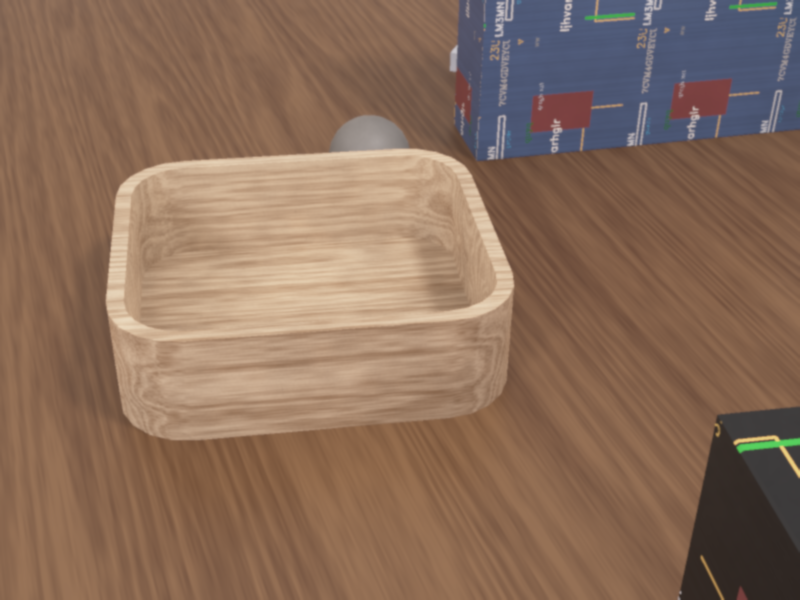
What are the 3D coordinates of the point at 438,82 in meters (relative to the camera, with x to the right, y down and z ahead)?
(0.029, -0.164, 0.893)

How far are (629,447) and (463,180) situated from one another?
17.9 centimetres

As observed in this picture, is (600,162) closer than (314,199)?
No

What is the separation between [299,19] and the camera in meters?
0.996

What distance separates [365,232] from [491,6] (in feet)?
0.536

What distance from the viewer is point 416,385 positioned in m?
0.555

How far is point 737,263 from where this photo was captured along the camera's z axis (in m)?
0.688

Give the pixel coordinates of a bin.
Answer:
[305,270]

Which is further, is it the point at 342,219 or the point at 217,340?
the point at 342,219

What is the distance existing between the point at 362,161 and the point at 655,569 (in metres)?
0.290

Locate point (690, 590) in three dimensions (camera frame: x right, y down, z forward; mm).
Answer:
(84, 84, 344)

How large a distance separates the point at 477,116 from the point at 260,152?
0.147 m

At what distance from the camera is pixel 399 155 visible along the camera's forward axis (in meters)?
0.671

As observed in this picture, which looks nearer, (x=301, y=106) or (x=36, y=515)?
(x=36, y=515)

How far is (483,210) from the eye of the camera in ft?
2.035

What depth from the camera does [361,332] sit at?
0.533 metres

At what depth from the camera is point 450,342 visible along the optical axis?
0.544m

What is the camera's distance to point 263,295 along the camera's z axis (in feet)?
2.128
